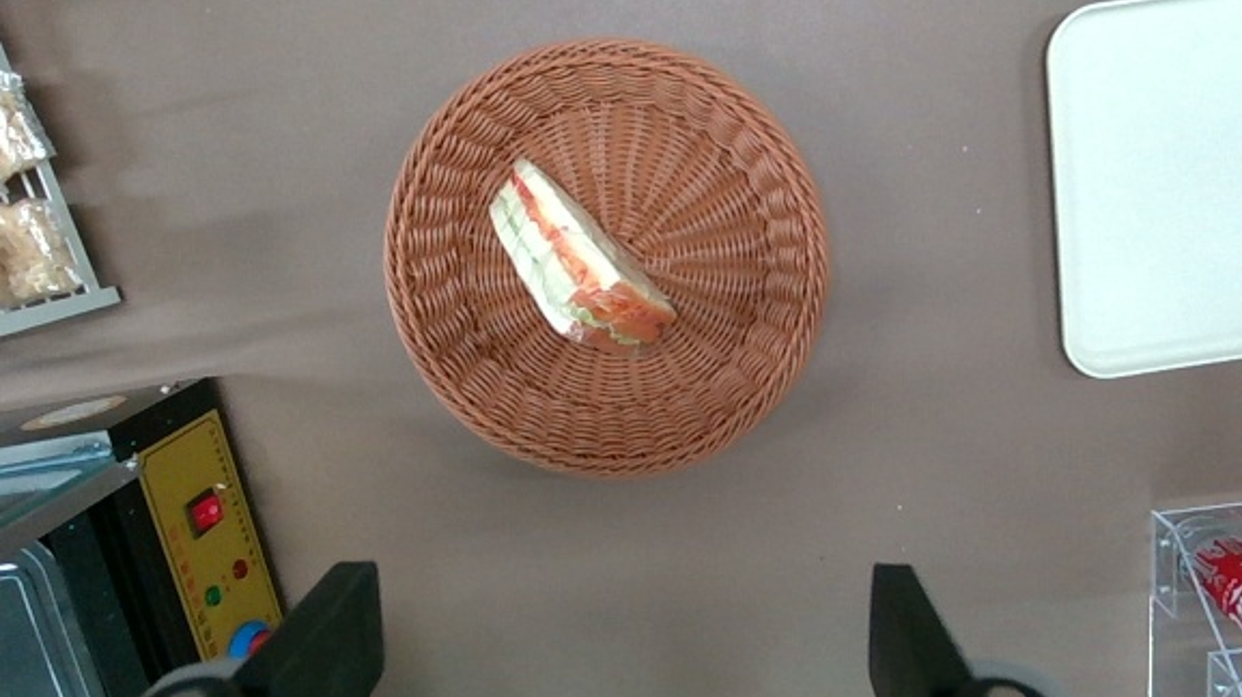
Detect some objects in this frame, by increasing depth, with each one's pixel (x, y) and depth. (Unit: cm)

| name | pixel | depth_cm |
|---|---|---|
| packaged bread | [580, 278] | 48.7 |
| packaged bread | [24, 145] | 56.1 |
| gray rack | [41, 181] | 57.4 |
| brown wicker basket | [661, 147] | 57.7 |
| white round object | [78, 411] | 57.9 |
| packaged bread | [37, 261] | 58.1 |

